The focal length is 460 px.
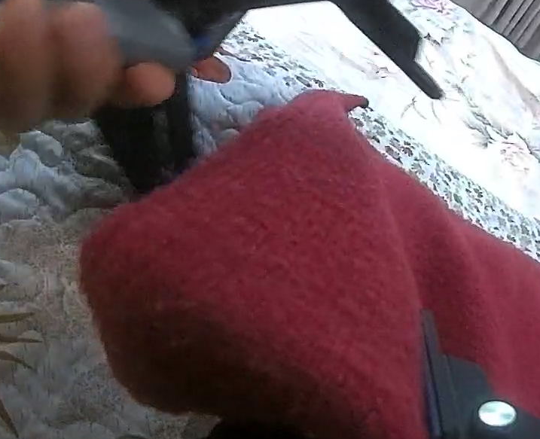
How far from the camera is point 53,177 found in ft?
0.734

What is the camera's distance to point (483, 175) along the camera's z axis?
0.648 m

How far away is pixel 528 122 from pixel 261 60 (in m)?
0.636

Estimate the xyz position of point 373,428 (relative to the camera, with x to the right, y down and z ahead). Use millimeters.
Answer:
(17, 37, 76)

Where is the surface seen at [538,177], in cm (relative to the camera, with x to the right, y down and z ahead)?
(44.1, -7.2, 67.8)

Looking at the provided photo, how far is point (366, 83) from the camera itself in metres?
0.728

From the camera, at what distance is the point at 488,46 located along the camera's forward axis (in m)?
0.937

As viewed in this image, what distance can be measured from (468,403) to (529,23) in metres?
1.729

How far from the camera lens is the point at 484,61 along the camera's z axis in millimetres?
888

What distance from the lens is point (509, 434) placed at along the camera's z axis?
2.75 inches

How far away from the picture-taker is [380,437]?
76mm

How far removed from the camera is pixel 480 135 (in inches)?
28.06

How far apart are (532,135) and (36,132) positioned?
2.670 ft

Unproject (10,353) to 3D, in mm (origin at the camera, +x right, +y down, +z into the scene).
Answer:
(-115, 55, 172)

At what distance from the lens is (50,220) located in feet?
0.695

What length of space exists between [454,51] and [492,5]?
79.2 centimetres
